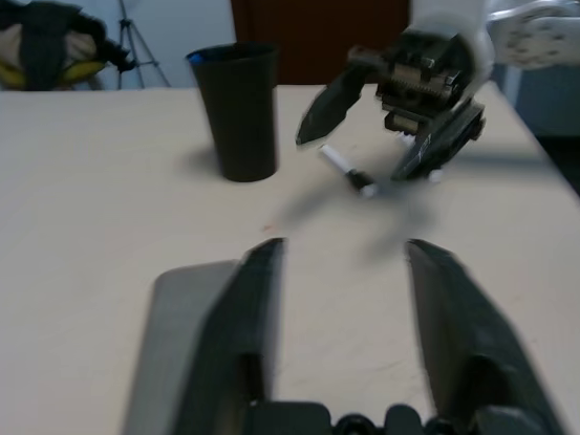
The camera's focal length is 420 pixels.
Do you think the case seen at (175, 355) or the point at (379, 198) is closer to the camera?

case seen at (175, 355)

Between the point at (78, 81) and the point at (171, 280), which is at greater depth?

point at (78, 81)

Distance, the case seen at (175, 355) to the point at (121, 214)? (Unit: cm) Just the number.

21

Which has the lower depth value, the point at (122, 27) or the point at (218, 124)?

point at (218, 124)

